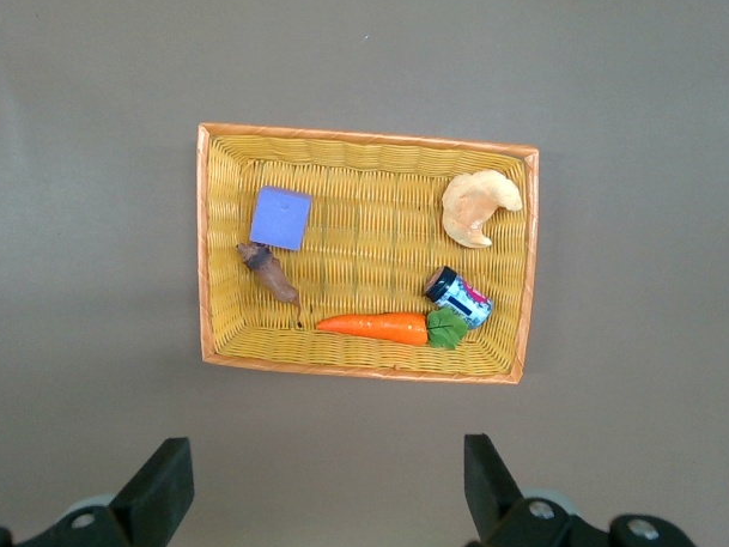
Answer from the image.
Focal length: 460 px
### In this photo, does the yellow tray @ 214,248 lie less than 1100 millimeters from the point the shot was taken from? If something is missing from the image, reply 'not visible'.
Yes.

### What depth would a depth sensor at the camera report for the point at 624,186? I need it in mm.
598

